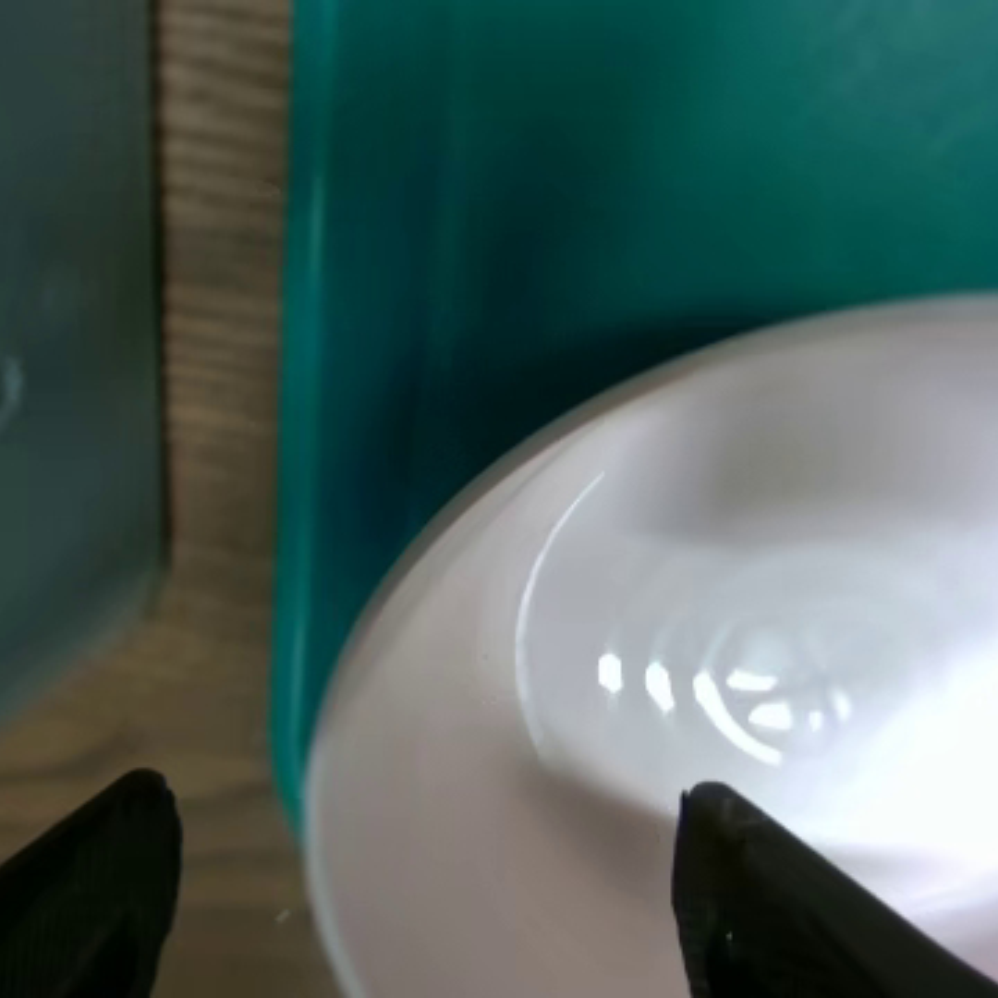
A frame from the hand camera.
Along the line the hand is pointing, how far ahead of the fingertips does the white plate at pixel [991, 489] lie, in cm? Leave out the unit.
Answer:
2.7
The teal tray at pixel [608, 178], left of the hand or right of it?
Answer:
right
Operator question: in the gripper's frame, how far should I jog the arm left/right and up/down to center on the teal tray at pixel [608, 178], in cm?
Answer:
2.3 to the right, then 5.9 up
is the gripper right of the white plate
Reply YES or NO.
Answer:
NO
